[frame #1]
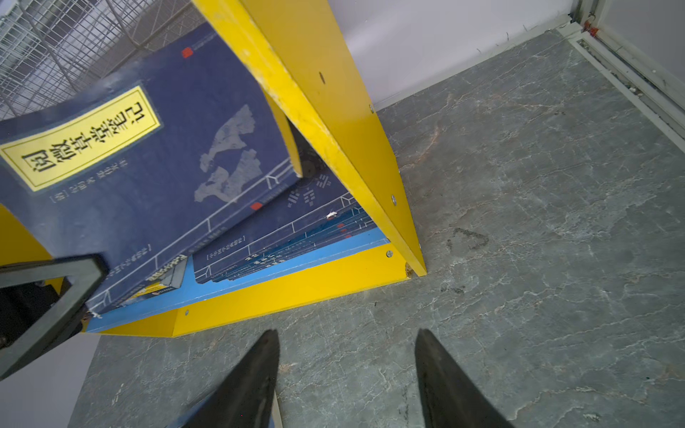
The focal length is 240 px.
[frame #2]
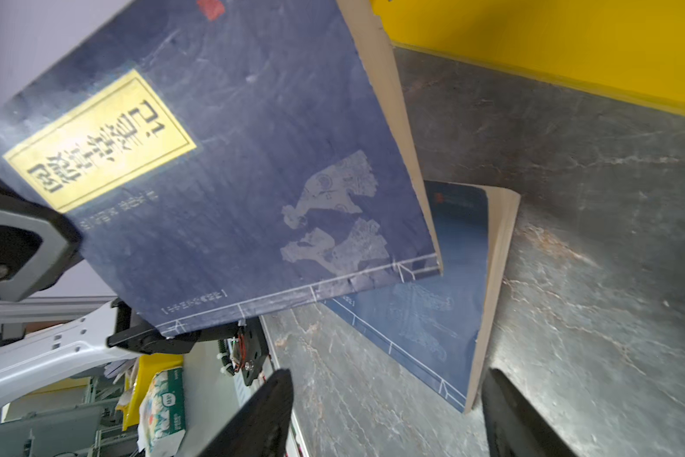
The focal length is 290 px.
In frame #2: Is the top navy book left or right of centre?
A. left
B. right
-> A
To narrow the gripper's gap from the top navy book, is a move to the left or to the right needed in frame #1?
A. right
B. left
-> B
